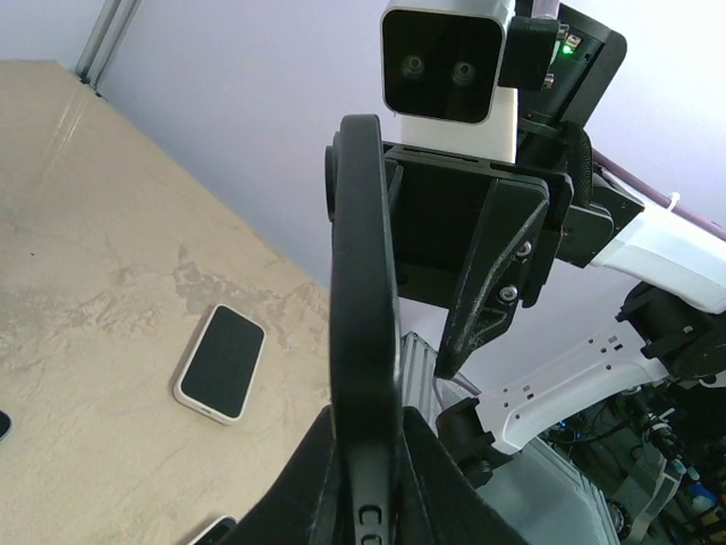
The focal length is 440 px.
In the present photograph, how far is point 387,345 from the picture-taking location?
0.050 m

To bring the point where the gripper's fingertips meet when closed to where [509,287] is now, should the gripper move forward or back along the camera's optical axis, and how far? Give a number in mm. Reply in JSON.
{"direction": "forward", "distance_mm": 86}

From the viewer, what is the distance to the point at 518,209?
159 millimetres

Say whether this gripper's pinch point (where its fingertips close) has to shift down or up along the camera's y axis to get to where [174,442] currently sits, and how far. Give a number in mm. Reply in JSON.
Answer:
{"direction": "down", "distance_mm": 123}

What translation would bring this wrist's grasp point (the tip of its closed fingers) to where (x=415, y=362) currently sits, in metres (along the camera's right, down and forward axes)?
(0.092, 0.128, 0.715)

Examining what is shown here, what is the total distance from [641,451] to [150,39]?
2.067 m

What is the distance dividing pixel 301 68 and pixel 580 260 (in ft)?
1.846

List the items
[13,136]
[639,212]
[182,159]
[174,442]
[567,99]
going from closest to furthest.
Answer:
1. [567,99]
2. [639,212]
3. [174,442]
4. [13,136]
5. [182,159]

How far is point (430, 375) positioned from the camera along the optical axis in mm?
823

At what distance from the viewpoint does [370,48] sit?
2.181 ft

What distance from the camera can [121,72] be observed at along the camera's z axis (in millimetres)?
734

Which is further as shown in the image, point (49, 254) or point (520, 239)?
point (49, 254)

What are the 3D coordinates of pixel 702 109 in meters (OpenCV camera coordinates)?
(0.480, -0.233, 0.622)

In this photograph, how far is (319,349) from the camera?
650 mm

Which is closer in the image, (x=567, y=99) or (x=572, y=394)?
(x=567, y=99)

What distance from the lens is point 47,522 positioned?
1.021 ft

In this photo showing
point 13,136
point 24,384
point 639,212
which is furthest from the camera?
point 13,136

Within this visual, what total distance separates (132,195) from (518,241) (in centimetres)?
57.9

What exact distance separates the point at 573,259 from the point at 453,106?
172 millimetres

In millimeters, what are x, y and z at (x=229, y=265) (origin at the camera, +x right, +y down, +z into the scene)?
(-193, -13, 636)

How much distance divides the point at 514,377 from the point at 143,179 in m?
0.752

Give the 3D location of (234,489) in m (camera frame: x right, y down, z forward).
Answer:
(-0.124, 0.206, 0.420)

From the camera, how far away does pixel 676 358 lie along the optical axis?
41.6 centimetres

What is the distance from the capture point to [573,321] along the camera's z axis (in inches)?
32.15

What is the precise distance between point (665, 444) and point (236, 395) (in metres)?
1.531

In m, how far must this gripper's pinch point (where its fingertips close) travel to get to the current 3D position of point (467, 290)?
0.062
